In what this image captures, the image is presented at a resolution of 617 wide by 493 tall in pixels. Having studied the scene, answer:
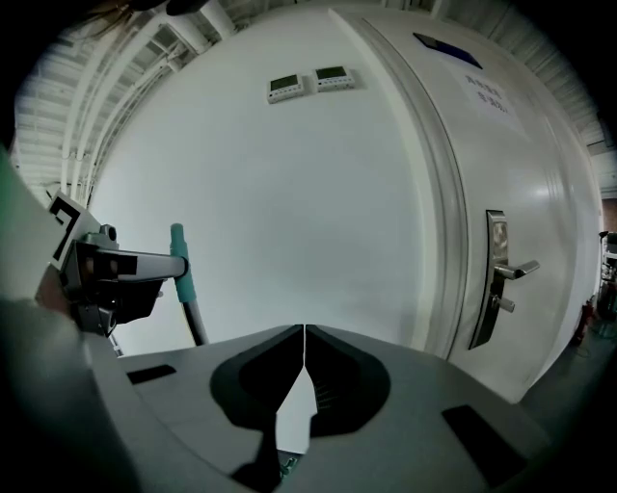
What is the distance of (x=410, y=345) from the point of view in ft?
0.80

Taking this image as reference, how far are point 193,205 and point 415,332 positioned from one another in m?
0.60

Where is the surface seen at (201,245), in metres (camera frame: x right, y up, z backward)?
(-0.261, 0.008, -0.314)

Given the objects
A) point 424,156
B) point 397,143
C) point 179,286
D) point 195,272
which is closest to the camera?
point 179,286

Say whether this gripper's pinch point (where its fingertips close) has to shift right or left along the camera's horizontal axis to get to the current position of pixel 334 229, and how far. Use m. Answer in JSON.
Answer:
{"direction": "right", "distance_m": 0.055}

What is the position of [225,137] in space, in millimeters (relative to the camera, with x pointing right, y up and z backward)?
(-209, 283, -286)

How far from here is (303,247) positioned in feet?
0.89

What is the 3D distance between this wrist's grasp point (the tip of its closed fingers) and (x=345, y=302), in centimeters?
18.2

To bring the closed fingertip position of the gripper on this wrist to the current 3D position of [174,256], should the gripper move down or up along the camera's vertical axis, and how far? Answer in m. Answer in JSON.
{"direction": "up", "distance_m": 0.044}

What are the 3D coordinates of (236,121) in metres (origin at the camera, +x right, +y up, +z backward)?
(-0.180, 0.322, -0.278)

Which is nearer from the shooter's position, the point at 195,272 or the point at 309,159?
the point at 309,159

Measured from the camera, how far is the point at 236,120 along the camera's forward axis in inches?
10.94

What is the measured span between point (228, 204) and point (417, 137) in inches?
16.04

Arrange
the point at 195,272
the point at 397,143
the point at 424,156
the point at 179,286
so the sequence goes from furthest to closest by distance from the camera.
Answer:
the point at 195,272
the point at 397,143
the point at 424,156
the point at 179,286

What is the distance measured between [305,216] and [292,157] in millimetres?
124

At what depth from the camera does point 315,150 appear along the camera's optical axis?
0.25m

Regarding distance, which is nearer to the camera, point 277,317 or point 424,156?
point 424,156

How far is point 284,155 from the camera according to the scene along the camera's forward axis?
0.26m

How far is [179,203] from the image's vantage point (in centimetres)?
32.4

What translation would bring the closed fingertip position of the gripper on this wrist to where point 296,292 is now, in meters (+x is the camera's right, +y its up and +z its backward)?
(-0.015, -0.033, -0.171)

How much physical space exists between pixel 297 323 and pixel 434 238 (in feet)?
1.01

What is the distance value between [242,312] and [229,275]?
0.09 metres

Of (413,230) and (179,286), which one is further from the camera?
(413,230)

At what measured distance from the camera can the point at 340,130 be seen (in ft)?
0.78

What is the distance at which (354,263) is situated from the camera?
255mm

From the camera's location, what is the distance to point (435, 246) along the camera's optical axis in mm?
207

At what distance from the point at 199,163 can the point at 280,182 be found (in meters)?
0.26
